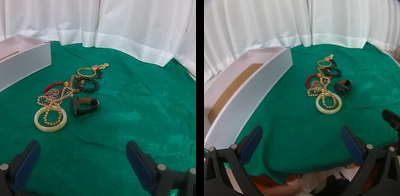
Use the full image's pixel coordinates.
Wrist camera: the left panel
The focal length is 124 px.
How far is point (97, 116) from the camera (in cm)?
30.1
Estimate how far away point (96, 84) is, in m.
0.384
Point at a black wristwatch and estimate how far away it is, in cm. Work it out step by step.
Position in the image: (84, 105)
Opposite edges: (70, 107), (98, 107)
Span in the image = 98 − 70 = 28 px
Physical span ≈ 7.1 cm
Distance from the camera = focal length × physical span / span in the image = 124 × 7.1 / 28 = 31.4 cm
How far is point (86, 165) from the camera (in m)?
0.214
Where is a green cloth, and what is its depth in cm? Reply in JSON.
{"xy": [144, 112], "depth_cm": 31.6}
